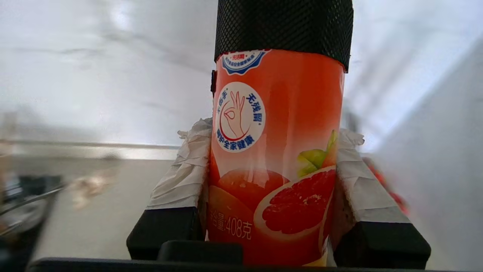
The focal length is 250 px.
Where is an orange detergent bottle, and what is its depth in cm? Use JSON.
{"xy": [277, 106], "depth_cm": 8.8}
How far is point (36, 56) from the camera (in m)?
0.44
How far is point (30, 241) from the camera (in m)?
0.46
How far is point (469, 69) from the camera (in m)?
0.60
